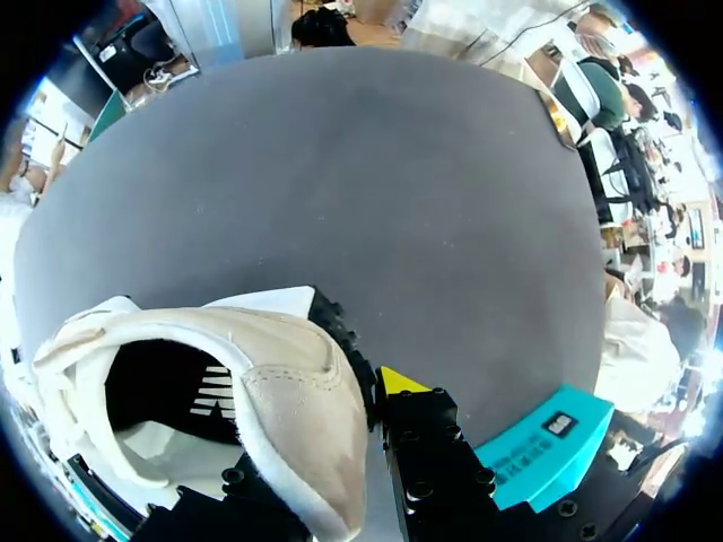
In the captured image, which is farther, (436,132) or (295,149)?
(436,132)

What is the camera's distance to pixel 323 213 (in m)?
0.231

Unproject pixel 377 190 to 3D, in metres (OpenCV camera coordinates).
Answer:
(0.020, -0.091, 0.241)

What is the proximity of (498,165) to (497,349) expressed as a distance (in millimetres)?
257

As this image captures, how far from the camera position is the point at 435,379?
254 millimetres

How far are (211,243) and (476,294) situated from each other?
301 millimetres

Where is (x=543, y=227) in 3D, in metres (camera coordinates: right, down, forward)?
(0.293, -0.078, 0.290)

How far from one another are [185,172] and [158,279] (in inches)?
4.94

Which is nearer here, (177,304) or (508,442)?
(177,304)

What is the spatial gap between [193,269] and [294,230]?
0.382 ft

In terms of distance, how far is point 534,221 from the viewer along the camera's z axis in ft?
0.938

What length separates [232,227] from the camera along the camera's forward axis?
21.4 centimetres

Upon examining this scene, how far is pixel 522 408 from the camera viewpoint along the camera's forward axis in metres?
0.287

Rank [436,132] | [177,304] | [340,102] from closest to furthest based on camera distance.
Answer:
1. [177,304]
2. [340,102]
3. [436,132]

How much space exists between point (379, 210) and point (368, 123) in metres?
0.112

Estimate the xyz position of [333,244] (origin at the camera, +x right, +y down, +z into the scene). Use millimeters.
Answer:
(-25, -32, 233)

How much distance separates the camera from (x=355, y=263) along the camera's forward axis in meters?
0.237

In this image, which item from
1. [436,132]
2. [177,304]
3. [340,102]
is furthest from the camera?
[436,132]

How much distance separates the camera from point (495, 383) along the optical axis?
0.892 ft

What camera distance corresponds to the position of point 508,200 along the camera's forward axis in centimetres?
27.5

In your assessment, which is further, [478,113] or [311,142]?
[478,113]

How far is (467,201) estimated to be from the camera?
10.29 inches

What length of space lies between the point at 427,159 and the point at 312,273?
0.188 meters
